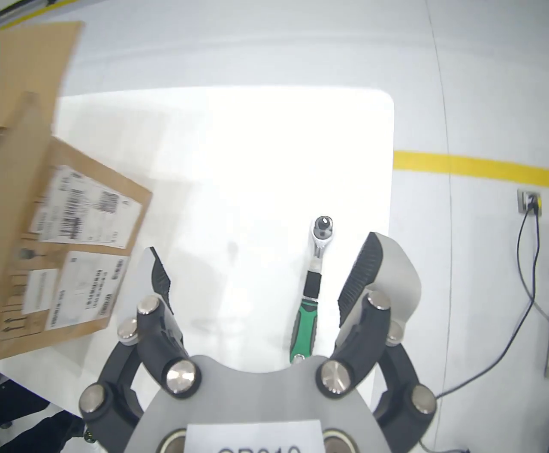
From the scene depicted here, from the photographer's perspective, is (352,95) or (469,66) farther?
(469,66)

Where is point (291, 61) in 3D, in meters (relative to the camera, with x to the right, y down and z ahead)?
(0.132, -0.922, 1.093)

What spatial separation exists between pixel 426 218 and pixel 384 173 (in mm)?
741

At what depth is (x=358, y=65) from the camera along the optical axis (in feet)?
3.41

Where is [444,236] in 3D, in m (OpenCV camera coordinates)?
(0.730, 0.034, 0.822)

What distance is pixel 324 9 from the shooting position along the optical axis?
1.14m

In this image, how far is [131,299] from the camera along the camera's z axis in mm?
86

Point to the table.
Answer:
[257, 149]

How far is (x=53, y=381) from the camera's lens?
315 millimetres

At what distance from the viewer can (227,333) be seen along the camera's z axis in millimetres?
294

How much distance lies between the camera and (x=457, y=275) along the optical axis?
2.571 ft

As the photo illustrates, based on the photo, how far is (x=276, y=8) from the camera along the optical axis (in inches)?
46.59

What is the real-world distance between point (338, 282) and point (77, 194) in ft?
1.14

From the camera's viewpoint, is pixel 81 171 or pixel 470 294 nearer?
pixel 81 171

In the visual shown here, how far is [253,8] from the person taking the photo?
1.20 meters

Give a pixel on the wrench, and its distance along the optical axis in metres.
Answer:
[306,316], 0.262 metres

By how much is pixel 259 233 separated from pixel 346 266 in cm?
13.1

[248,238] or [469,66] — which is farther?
[469,66]

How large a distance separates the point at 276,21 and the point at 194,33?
0.52 meters
